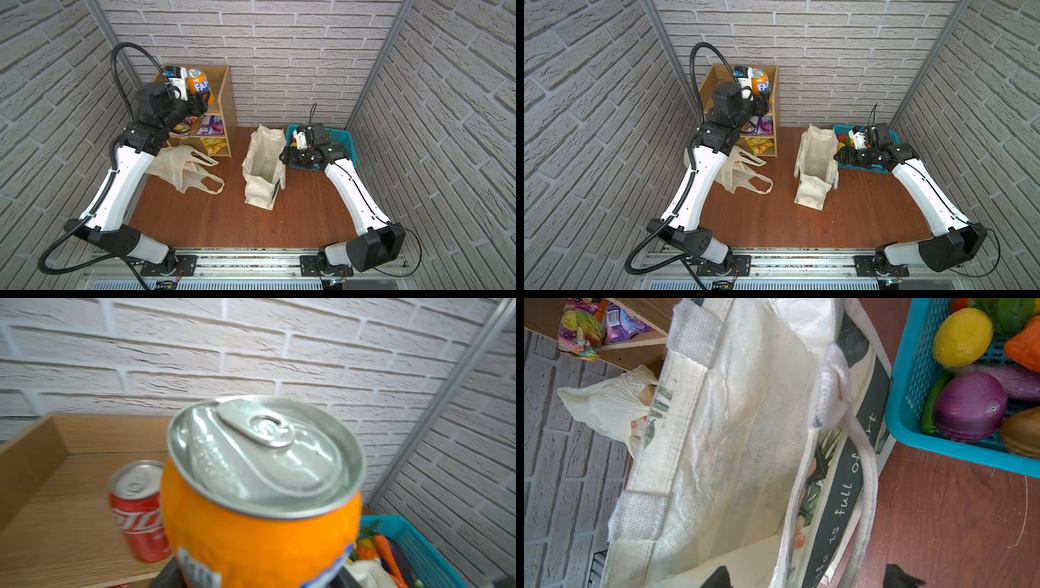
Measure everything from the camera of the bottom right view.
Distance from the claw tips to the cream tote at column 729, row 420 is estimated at 16.2 centimetres.
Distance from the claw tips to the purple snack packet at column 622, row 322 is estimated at 41.6 centimetres.
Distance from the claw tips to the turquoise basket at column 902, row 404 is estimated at 19.8 centimetres.
